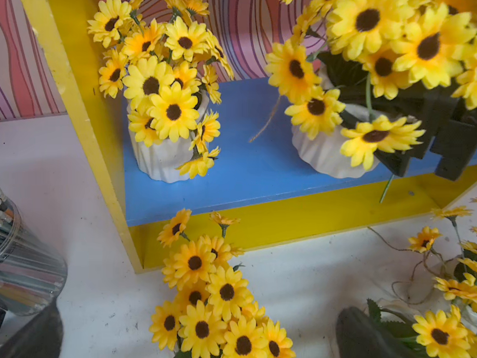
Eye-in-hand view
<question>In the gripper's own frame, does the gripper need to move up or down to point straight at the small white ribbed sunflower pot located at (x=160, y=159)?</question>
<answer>down</answer>
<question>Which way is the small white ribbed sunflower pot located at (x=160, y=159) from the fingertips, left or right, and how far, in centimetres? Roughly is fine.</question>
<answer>left 4 centimetres</answer>
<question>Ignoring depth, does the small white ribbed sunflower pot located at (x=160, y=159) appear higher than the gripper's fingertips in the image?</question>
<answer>yes</answer>
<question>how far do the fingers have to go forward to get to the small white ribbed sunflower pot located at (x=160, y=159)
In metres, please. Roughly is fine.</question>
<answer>0.20 metres</answer>
